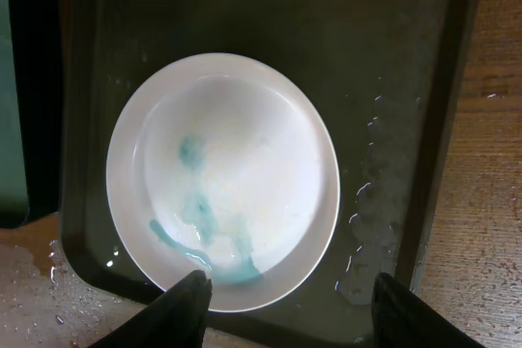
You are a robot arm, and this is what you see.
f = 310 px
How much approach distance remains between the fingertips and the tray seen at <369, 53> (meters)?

0.154 metres

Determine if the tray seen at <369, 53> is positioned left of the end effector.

Nope

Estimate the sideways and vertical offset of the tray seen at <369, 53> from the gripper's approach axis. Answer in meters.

0.054 metres to the right, then 0.057 metres up

